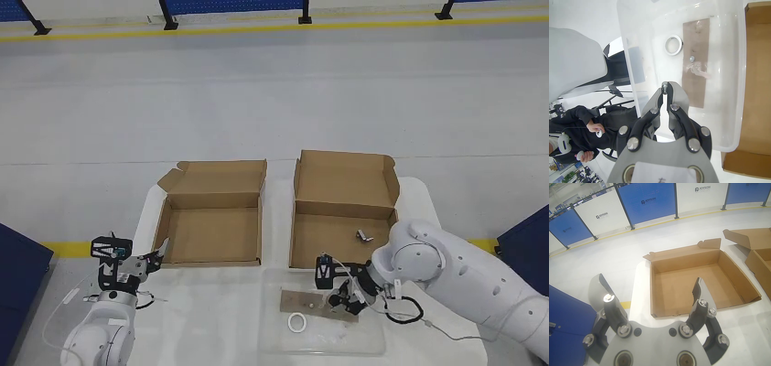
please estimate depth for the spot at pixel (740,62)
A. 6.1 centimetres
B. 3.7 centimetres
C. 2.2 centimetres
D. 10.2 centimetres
D.
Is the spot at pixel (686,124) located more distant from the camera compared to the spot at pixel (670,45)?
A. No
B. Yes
A.
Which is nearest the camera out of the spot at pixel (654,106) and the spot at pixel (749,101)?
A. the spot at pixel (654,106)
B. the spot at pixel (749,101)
A.
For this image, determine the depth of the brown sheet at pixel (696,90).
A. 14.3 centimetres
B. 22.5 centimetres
B.
